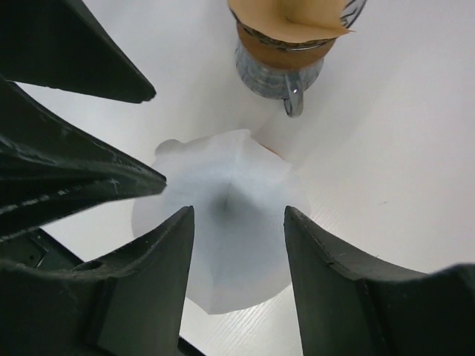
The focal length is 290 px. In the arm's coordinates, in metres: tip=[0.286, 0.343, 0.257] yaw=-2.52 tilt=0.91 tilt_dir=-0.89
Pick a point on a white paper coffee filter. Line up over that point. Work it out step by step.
White paper coffee filter: pixel (253, 274)
Where the gripper would land: (255, 196)
Offset right in the picture ≈ 0.005 m
Offset up in the picture ≈ -0.046 m
Picture right, in the arm's axes = (cos(yaw), sin(yaw)) = (cos(-2.52), sin(-2.52)) = (-0.813, -0.582)
Picture up, in the arm's axes = (-sin(yaw), cos(yaw)) = (0.582, -0.813)
Move = offset right × picture right + offset up × picture up = 0.005 × (-0.813, -0.582) + (-0.046) × (0.582, -0.813) = (-0.031, 0.034) m
Target = tip + move = (0.286, 0.343) + (-0.031, 0.034) = (0.255, 0.377) m
Length of the move = √((-0.031)² + 0.034²) = 0.046 m
Already lined up (within 0.02 m)? 0.046 ≥ 0.02, so no
